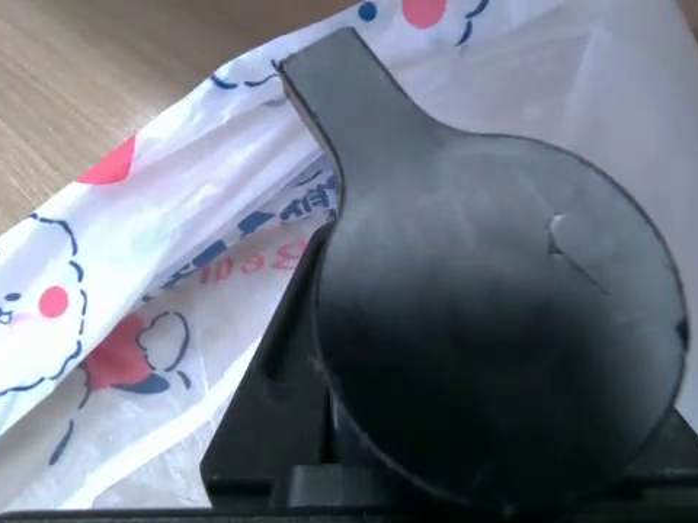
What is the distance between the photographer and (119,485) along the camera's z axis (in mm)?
167

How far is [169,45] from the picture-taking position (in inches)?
11.47

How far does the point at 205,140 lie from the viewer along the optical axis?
0.172m

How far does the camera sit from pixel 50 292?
16.7 cm

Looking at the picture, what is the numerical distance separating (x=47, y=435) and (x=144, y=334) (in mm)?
48

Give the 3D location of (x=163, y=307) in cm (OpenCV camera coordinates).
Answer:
(-7.2, 1.8, 19.1)

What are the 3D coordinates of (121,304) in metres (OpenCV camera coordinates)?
(-0.080, 0.015, 0.174)

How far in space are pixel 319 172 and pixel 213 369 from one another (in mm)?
87

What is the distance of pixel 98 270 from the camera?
170mm

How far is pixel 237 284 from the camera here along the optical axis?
190 mm

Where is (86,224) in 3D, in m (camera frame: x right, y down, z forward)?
(-0.087, -0.012, 0.164)

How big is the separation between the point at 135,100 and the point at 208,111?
5.10 inches

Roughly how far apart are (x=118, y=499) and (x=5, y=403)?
5.0 centimetres

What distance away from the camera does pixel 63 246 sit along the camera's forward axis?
0.538 feet

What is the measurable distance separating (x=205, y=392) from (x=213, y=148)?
0.088 meters

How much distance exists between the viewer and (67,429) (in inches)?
7.12

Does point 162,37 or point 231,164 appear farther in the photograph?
point 162,37

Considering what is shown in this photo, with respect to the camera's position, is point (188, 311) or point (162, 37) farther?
point (162, 37)

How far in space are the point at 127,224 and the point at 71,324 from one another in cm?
4.0

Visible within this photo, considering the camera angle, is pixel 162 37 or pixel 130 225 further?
pixel 162 37

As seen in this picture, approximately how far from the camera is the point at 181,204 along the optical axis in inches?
6.93
